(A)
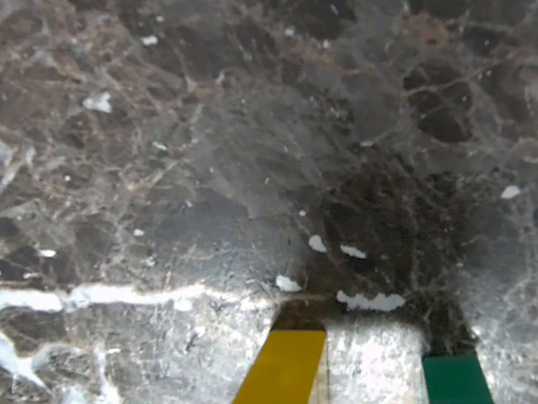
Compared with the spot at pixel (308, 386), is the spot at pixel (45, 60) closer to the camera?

No.

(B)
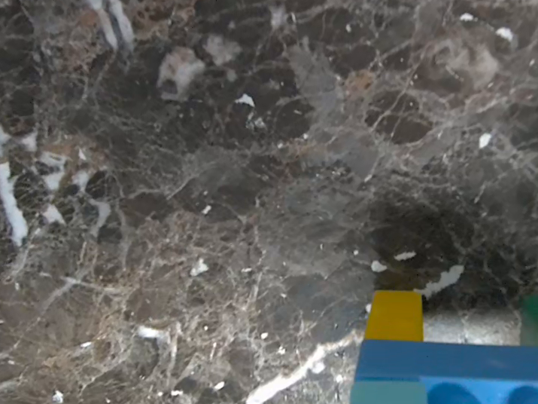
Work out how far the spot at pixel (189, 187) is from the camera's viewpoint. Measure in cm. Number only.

17.5

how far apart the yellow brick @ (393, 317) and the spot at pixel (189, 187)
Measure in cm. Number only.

7.8

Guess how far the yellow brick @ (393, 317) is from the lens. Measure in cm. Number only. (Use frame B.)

13.9

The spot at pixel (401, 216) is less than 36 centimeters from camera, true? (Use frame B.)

Yes.

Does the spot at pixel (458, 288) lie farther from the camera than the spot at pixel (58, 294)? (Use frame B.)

No.

